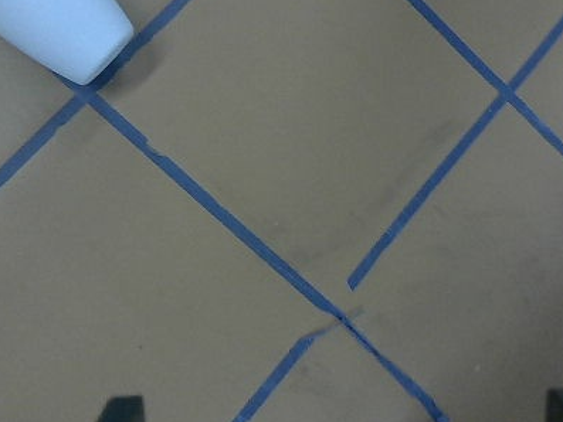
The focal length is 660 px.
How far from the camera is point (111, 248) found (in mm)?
472

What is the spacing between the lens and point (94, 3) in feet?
1.35

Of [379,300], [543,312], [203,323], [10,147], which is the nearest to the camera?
[10,147]

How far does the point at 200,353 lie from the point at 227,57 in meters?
0.22

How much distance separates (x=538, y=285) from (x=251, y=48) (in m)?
0.31

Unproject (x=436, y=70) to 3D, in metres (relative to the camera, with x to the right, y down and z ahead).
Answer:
(0.127, -0.116, 0.533)

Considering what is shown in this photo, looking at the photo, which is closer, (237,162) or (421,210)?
(237,162)

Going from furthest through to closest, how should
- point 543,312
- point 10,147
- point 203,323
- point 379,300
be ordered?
point 543,312, point 379,300, point 203,323, point 10,147

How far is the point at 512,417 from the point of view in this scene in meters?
0.55

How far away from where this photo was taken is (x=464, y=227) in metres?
0.54

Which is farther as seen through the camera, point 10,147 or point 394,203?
point 394,203

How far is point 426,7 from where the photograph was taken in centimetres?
53.1

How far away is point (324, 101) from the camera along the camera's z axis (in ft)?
1.67

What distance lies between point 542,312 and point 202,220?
29.6 centimetres

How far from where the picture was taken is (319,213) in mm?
509

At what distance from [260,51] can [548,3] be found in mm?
262

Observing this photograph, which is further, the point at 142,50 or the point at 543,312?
the point at 543,312

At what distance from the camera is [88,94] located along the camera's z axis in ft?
1.54

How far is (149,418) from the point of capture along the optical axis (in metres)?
0.48

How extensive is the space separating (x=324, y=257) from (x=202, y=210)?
3.96 inches

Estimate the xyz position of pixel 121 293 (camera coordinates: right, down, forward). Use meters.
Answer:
(-0.114, 0.059, 0.474)

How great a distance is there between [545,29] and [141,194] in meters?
0.37

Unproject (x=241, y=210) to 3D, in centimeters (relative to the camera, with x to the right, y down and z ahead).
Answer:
(-3.0, -0.1, 49.4)
